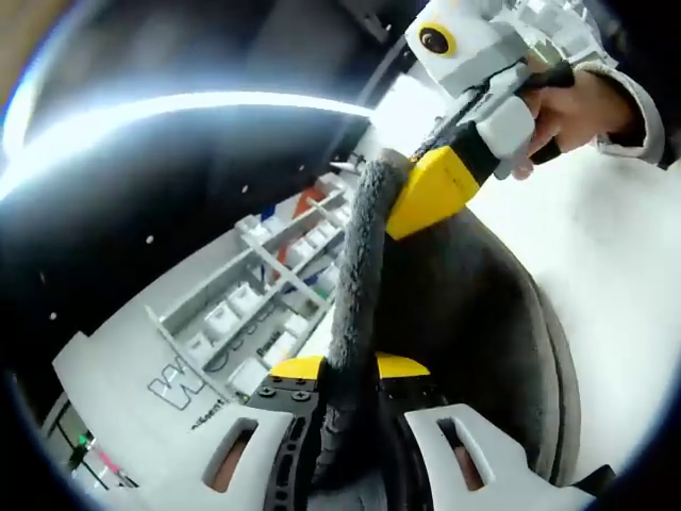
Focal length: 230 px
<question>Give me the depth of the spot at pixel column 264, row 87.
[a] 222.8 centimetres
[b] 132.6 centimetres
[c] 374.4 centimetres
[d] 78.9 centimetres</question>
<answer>[a] 222.8 centimetres</answer>
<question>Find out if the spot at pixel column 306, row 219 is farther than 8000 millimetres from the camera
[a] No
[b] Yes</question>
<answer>[a] No</answer>
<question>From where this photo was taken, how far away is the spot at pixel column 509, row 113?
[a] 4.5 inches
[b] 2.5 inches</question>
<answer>[b] 2.5 inches</answer>
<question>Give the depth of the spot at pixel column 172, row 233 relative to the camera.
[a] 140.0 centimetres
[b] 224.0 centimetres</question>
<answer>[b] 224.0 centimetres</answer>
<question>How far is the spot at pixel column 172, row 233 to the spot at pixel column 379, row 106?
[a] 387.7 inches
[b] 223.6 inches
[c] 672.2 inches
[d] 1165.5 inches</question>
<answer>[b] 223.6 inches</answer>
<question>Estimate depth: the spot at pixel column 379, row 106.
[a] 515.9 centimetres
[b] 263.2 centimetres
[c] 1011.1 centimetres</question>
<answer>[a] 515.9 centimetres</answer>
